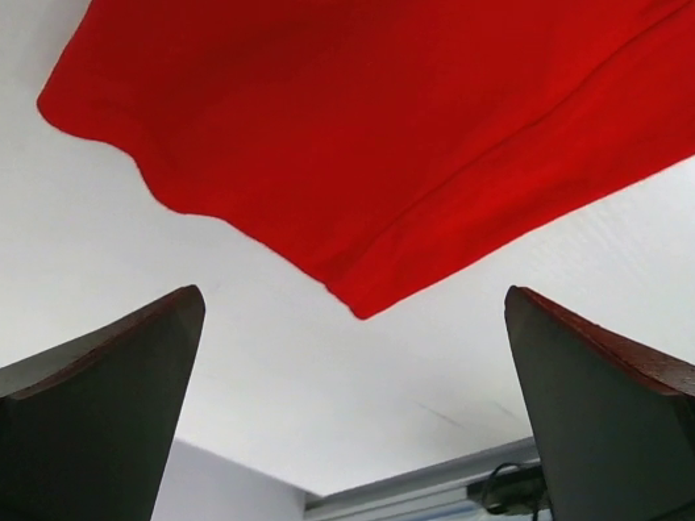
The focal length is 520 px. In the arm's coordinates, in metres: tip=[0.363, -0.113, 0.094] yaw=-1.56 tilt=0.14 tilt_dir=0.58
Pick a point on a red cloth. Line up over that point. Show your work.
Red cloth: pixel (387, 94)
Where the gripper would land: (367, 142)
Gap right in the picture: about 0.007 m
Gap up in the picture: about 0.022 m
Picture right, in the arm's axes = (cos(yaw), sin(yaw)) = (cos(-1.56), sin(-1.56)) = (0.011, -1.000)
Picture up, in the arm's axes = (-sin(yaw), cos(yaw)) = (1.000, 0.011)
Move = gap right * picture right + gap up * picture up = 0.007 * (0.011, -1.000) + 0.022 * (1.000, 0.011) = (0.022, -0.007) m
Target = tip + move = (0.363, -0.113) + (0.022, -0.007) = (0.385, -0.120) m
Length of the move = sqrt(0.022^2 + (-0.007)^2) = 0.023 m
Lined up to begin with (within 0.02 m)? 0.023 >= 0.02, so no
